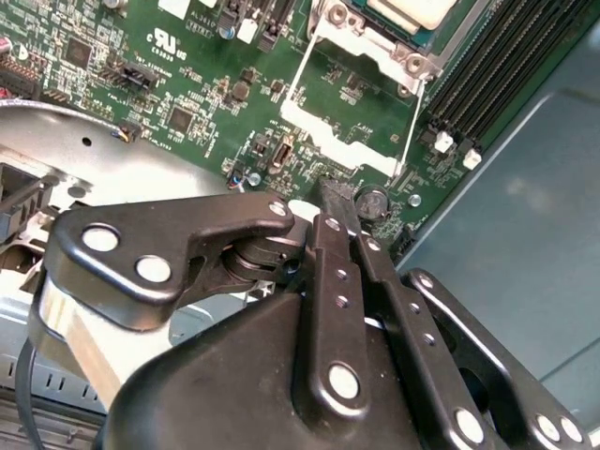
Question: How long would a straight line from the cpu cover at (x=337, y=140) to the spot at pixel (x=570, y=141) be? (Unit: m) Number only.
Answer: 0.112

Question: How long would a straight line from the spot at pixel (x=321, y=345) to the spot at pixel (x=297, y=216) be? (Unit: m) Number only.
Answer: 0.065

Question: How long would a straight line from the spot at pixel (x=144, y=35) to the spot at pixel (x=145, y=143) be? (Unit: m) Number only.
Answer: 0.065

